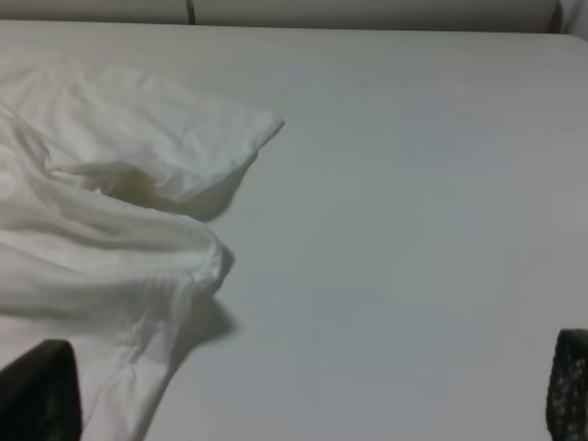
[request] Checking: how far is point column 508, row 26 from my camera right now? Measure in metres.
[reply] 0.686
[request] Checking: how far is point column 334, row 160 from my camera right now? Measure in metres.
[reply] 0.531
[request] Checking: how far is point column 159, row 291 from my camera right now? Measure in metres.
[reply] 0.387
